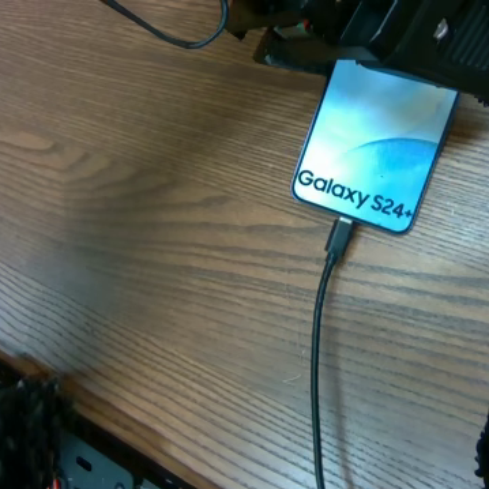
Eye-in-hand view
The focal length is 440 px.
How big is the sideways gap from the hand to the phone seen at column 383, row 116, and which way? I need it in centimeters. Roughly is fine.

6 cm to the right

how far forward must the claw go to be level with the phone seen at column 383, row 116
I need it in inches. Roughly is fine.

Approximately 8 in

